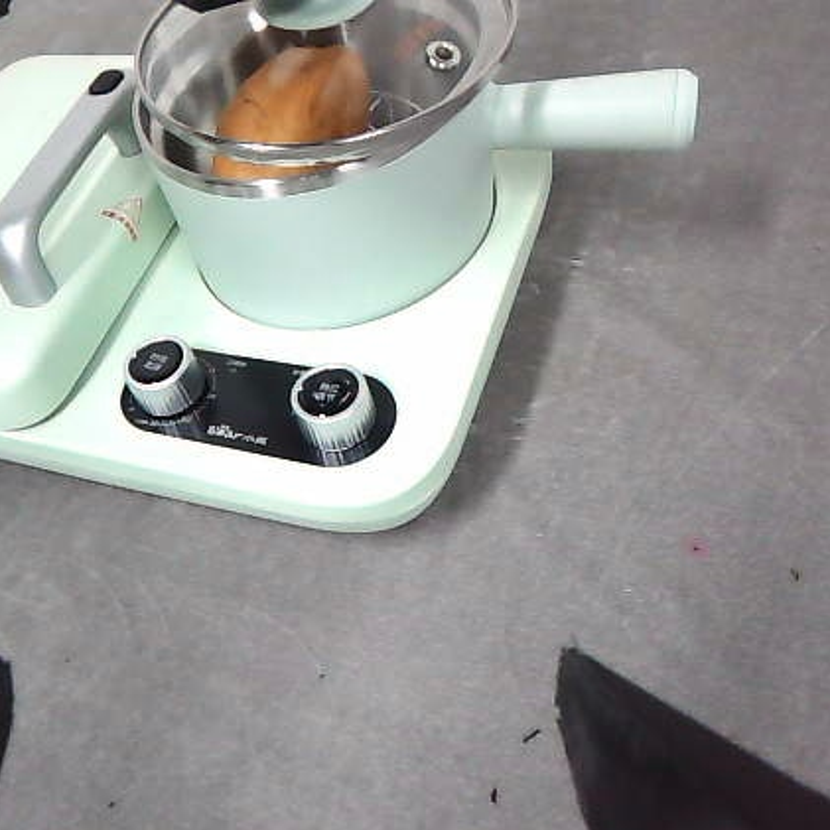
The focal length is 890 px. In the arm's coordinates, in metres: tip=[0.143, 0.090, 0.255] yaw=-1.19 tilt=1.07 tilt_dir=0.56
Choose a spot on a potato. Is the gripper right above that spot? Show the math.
Potato: pixel (298, 93)
Going straight down, the gripper lands: below the image
Error right in the image ≈ -0.021 m
Error up in the image ≈ 0.305 m
Image right, in the arm's axes = (cos(yaw), sin(yaw)) = (cos(-1.19), sin(-1.19)) = (0.372, -0.928)
Image up, in the arm's axes = (-sin(yaw), cos(yaw)) = (0.928, 0.372)
Move = error right × image right + error up × image up = -0.021 × (0.372, -0.928) + 0.305 × (0.928, 0.372) = (0.275, 0.133) m
New position = tip + move = (0.143, 0.090) + (0.275, 0.133) = (0.418, 0.223) m
Distance to move = √(0.275² + 0.133²) = 0.305 m
Lined up (within 0.02 m)? 0.305 ≥ 0.02, so no
